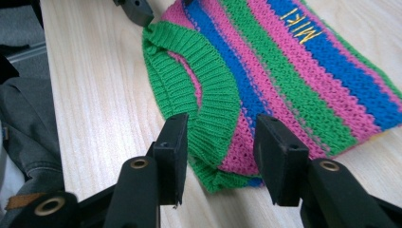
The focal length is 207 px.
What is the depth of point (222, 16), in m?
0.165
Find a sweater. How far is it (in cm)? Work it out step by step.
Location: (284, 81)
Edge pixels: (163, 116), (345, 41)
Size in pixels = √((345 - 163)² + (116 - 41)²) = 197 px
Real size ≈ 13.0 cm
Depth = focal length · real size / size in pixels = 207 · 13.0 / 197 = 13.7 cm
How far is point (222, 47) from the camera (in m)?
0.154
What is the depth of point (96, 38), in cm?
18.5
